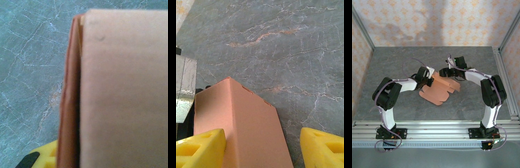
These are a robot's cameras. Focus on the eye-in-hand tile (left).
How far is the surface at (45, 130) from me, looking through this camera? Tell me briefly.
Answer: Along the camera's viewing axis, the surface at (45, 130) is 11.6 centimeters out.
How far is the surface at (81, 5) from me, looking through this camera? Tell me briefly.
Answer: Along the camera's viewing axis, the surface at (81, 5) is 16.3 centimeters out.
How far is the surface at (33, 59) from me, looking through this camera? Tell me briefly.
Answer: Along the camera's viewing axis, the surface at (33, 59) is 13.5 centimeters out.
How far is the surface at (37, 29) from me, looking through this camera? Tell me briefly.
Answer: Along the camera's viewing axis, the surface at (37, 29) is 14.6 centimeters out.
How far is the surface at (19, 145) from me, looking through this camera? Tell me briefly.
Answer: Along the camera's viewing axis, the surface at (19, 145) is 11.0 centimeters out.
